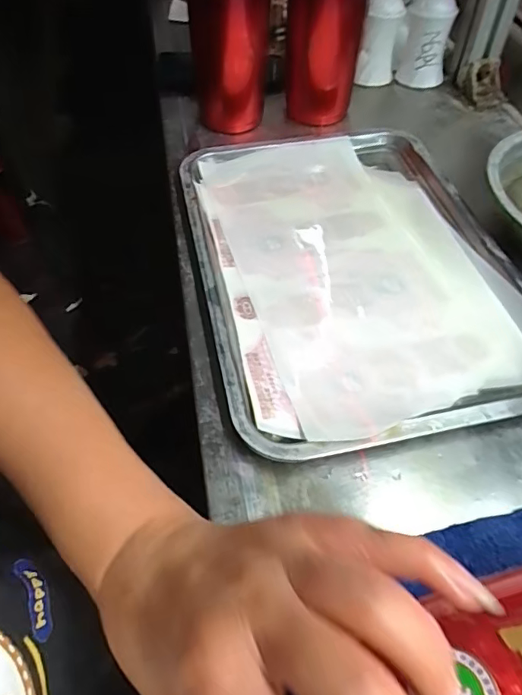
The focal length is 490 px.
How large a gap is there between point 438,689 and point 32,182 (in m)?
1.179

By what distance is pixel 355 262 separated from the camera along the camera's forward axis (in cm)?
43.9

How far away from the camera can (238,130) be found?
552mm

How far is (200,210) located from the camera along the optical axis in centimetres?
45.0

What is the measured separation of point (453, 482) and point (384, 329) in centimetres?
12.1

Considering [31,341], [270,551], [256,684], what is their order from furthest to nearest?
[31,341] > [270,551] > [256,684]

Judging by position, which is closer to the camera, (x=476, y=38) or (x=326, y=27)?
(x=326, y=27)

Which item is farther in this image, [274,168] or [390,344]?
[274,168]

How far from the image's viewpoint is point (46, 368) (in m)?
0.258

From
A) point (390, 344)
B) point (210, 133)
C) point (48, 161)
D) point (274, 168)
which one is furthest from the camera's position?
point (48, 161)

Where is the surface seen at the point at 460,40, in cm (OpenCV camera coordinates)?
(25.1, -38.6, 59.8)

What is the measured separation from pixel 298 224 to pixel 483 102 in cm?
34.2

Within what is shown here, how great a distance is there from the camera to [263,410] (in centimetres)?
33.7

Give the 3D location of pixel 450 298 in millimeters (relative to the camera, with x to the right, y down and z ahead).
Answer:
(158, -42, 413)

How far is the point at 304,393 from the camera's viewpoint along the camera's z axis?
348 mm

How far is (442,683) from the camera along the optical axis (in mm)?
160

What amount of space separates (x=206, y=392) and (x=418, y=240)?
248 millimetres

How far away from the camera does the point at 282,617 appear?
0.527 ft

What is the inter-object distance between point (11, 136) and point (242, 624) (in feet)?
3.557

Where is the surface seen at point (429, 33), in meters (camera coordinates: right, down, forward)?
(0.211, -0.394, 0.595)

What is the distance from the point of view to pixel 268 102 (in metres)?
0.611

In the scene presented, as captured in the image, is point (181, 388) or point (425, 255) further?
point (181, 388)

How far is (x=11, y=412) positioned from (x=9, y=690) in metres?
0.112
